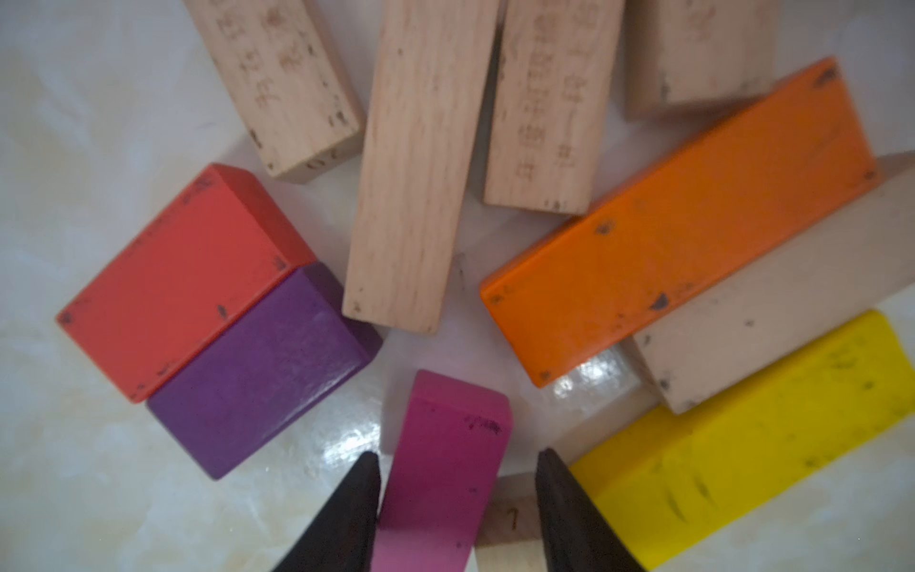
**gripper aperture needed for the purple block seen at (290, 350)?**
0.029 m

